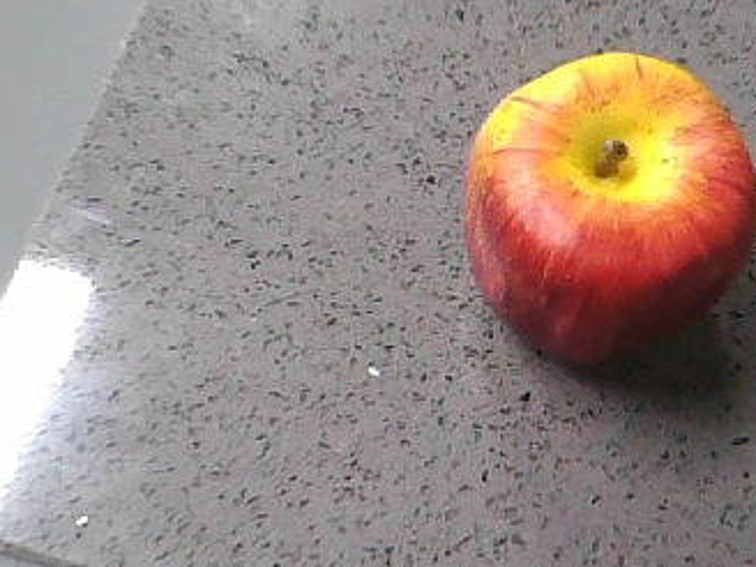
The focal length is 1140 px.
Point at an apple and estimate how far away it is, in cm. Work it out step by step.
Location: (614, 194)
Edge pixels: (477, 280), (735, 128)
Size in pixels = sqrt((735 - 477)^2 + (280 - 128)^2) = 299 px
True size ≈ 7.0 cm
Depth = focal length * true size / size in pixels = 1140 * 7.0 / 299 = 26.7 cm
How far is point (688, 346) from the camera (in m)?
0.305
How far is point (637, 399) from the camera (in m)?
0.299
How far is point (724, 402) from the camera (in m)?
0.300
